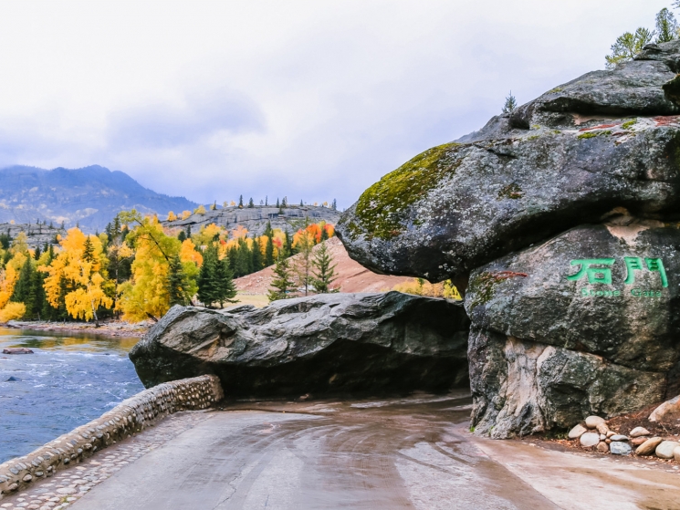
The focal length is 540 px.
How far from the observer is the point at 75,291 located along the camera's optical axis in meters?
60.6

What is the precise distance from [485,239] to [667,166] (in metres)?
3.95

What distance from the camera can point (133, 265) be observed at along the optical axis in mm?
45610

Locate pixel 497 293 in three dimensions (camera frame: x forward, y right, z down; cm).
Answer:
(1250, 354, 86)

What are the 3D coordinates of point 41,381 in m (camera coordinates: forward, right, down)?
(23.32, -13.52, 5.75)

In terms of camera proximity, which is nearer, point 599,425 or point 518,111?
point 599,425

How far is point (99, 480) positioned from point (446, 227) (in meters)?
9.36

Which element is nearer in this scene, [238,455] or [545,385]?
[238,455]

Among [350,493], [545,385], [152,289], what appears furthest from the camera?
[152,289]

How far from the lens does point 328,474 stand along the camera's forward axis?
8.60 metres

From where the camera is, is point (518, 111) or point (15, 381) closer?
point (518, 111)

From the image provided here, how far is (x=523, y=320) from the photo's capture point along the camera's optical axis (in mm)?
11897

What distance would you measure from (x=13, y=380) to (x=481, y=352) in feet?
69.4

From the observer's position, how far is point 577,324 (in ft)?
37.4

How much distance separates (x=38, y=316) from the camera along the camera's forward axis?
2790 inches

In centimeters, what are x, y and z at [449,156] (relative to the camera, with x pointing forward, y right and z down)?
(1443, 285, -259)

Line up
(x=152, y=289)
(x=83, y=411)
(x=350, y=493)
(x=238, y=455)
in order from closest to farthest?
(x=350, y=493) < (x=238, y=455) < (x=83, y=411) < (x=152, y=289)

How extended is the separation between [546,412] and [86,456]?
9.14 meters

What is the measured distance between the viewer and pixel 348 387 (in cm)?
1970

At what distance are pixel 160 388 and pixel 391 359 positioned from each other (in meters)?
8.46

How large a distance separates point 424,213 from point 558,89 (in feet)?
17.9

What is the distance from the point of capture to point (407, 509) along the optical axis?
694 cm

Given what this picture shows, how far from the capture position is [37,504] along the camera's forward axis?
22.6ft
